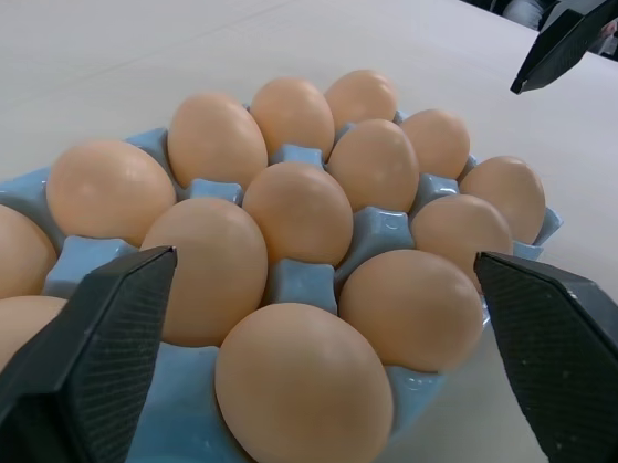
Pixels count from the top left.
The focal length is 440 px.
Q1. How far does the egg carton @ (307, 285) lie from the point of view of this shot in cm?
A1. 13.9 cm

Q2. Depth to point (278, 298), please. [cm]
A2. 13.5 cm

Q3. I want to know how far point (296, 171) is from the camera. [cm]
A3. 15.7 cm

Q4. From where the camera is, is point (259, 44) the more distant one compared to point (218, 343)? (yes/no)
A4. yes

